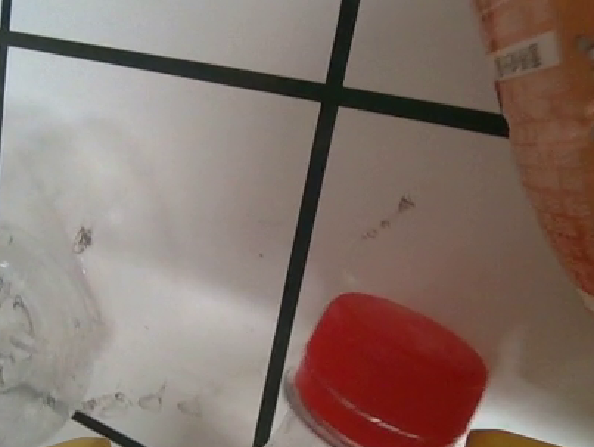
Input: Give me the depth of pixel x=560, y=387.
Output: I'd estimate 10.8 centimeters.
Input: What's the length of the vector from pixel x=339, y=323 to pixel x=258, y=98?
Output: I'd say 5.2 centimeters.
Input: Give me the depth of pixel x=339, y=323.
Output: 11.7 centimeters or so.
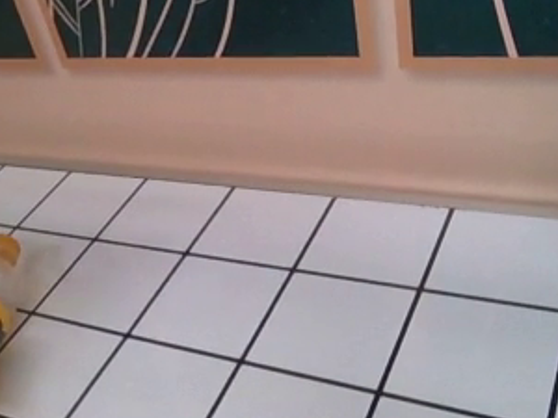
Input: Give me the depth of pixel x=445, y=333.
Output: I'd estimate 51.2 centimeters.
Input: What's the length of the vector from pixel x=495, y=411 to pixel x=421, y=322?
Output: I'd say 8.7 centimeters.
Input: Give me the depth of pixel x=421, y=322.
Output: 52.4 centimeters or so.
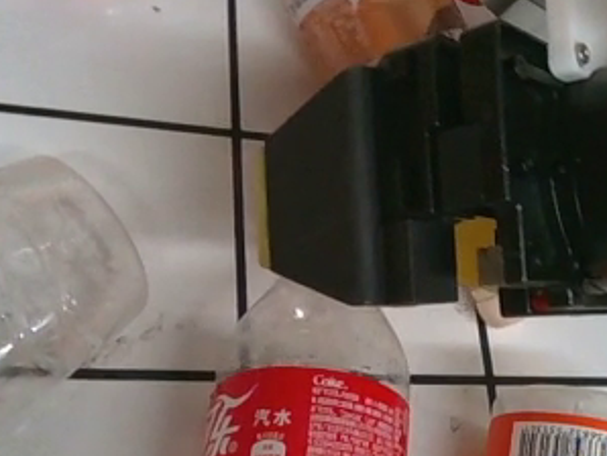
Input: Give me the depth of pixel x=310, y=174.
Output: I'd estimate 21.1 centimeters.
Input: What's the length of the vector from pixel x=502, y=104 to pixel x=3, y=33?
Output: I'd say 21.4 centimeters.
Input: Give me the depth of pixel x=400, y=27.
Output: 30.7 centimeters or so.
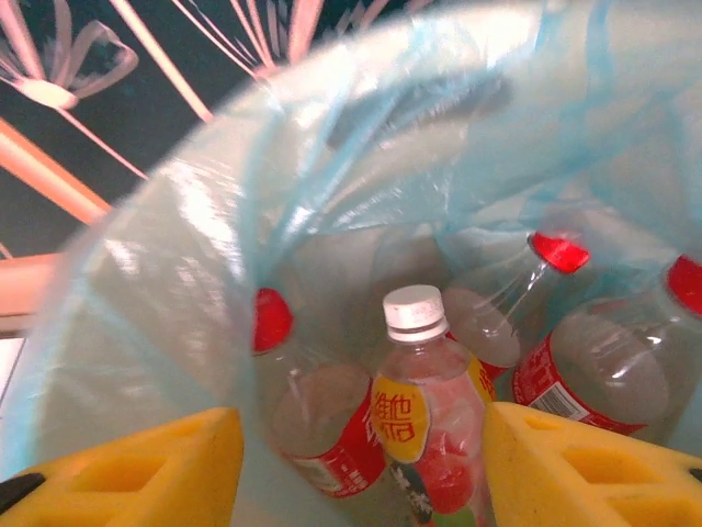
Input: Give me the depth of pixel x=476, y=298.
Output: I'd estimate 26.6 centimeters.
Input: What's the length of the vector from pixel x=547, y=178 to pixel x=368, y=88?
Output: I'd say 9.3 centimeters.
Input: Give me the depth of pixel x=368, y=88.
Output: 17.3 centimeters or so.
